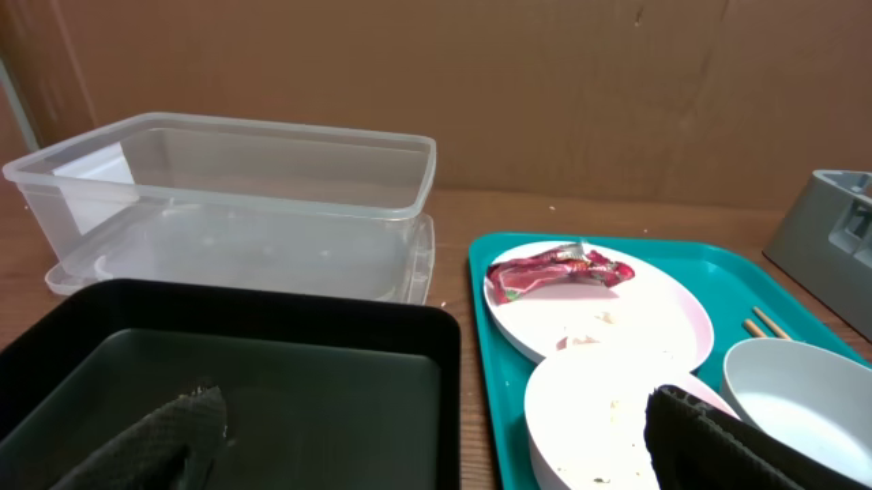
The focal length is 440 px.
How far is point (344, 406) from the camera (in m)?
0.288
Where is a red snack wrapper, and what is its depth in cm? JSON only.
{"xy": [515, 276], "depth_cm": 37.5}
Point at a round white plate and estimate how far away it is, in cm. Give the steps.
Pixel: (658, 315)
Endpoints: (487, 299), (705, 311)
Apparent size = sqrt((705 - 487)^2 + (311 - 299)^2) = 218 px
Actual size: about 18.2 cm
Distance = focal length * actual size / apparent size = 440 * 18.2 / 218 = 36.7 cm
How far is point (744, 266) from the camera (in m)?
0.457
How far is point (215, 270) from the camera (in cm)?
37.2
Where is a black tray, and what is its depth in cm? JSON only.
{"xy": [334, 369], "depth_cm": 31.5}
